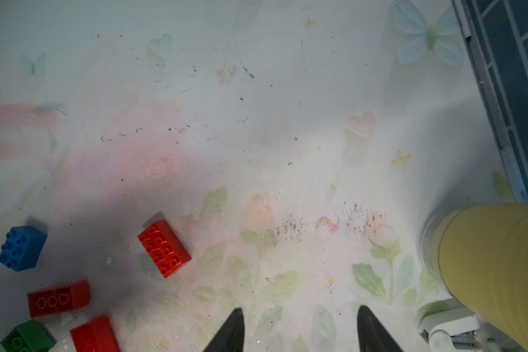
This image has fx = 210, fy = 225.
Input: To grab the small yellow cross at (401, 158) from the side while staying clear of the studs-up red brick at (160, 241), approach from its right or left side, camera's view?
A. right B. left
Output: A.
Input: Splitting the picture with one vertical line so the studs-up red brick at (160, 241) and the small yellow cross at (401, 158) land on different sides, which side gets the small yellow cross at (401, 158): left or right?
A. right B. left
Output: A.
